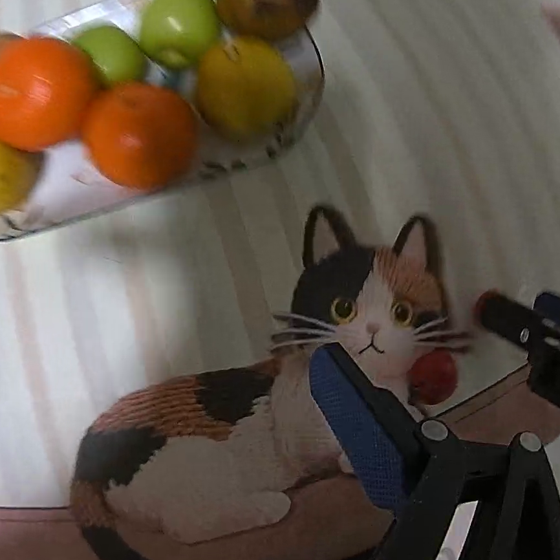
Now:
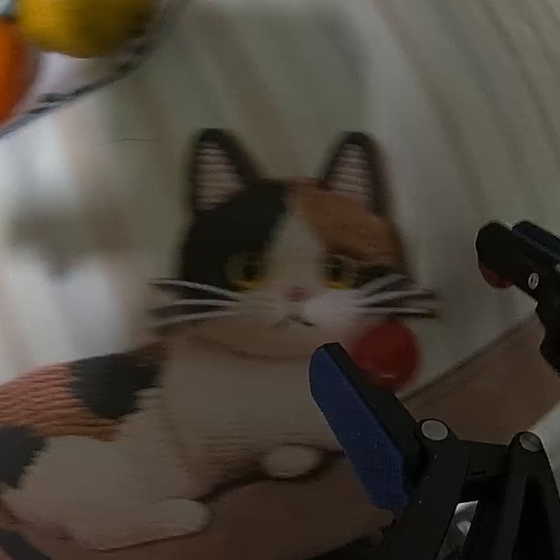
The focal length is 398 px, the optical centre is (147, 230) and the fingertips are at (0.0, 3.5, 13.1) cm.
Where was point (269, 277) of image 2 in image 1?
[354, 315]
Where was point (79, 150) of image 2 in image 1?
[225, 209]
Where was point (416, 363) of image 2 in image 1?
[452, 386]
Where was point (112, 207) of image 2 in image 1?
[248, 256]
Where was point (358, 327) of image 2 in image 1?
[413, 355]
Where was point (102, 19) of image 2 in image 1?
[262, 115]
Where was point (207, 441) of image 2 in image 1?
[301, 441]
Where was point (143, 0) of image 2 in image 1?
[291, 104]
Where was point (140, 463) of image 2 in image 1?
[242, 460]
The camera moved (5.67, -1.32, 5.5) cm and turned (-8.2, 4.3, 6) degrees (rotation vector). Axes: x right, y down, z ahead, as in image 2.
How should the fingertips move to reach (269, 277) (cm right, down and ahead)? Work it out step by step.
Match in image 1: (354, 315)
Lens distortion: too large to triangulate
Depth by eye ≈ 16.4 cm
Right of the camera ≈ 5.2 cm
Down from the camera ≈ 2.0 cm
From the fingertips = (right, down, depth) - fingertips = (5.2, 2.0, 16.4) - (0.0, 3.5, 13.1) = (5.2, -1.5, 3.3) cm
Would the fingertips close on that exact spot? no
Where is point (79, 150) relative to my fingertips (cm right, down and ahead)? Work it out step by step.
Match in image 1: (225, 209)
Lens distortion: small
With the camera's turn undone = (225, 209) rotated by (8.2, -4.3, -6) degrees = (190, 145)
Parallax in x = 190 - 79 = 111 px
Pixels from centre = 190 - 147 = 43 px
Depth = (focal length * move right - pixels from centre * move ahead) / parallax = (398 * 5.67 - 43 * 5.5) / 111 = (2256.66 - 236.5) / 111 = 2020.16 / 111 = 18.2 cm
Right of the camera ≈ -3.2 cm
Down from the camera ≈ -3.8 cm
From the fingertips = (right, down, depth) - fingertips = (-3.2, -3.8, 18.2) - (0.0, 3.5, 13.1) = (-3.2, -7.3, 5.1) cm
Would the fingertips close on that exact spot? no
